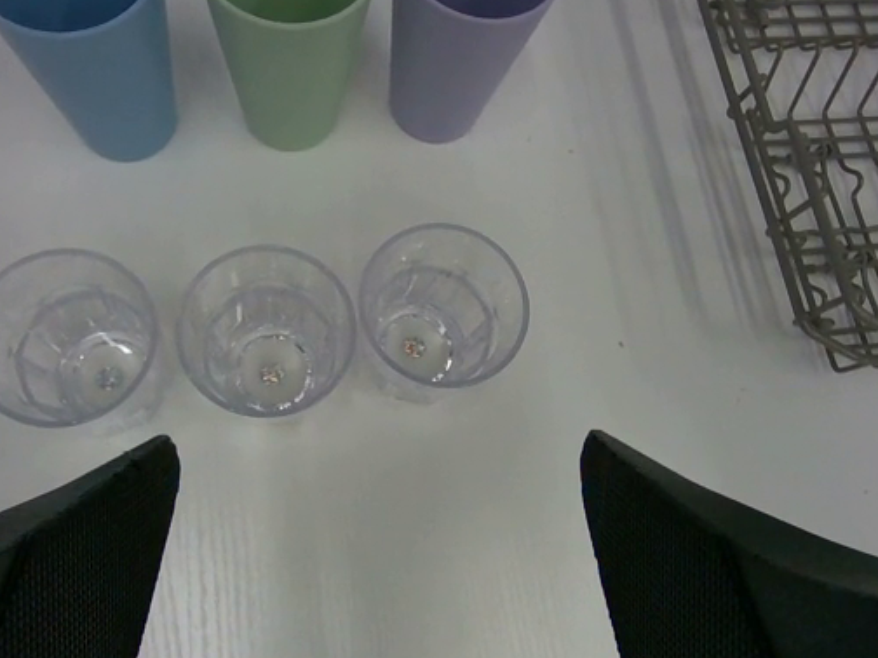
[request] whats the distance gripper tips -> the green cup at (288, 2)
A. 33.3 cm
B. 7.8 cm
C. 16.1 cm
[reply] A.
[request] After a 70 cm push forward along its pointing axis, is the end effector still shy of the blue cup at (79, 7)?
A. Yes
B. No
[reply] B.
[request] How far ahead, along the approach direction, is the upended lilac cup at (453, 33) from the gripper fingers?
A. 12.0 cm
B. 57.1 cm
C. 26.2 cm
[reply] C.
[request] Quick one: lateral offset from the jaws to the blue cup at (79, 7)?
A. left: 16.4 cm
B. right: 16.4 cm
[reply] A.
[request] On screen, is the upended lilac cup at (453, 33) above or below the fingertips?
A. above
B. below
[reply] A.
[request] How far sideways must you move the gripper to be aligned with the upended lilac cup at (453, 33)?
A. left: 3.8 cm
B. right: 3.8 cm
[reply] B.
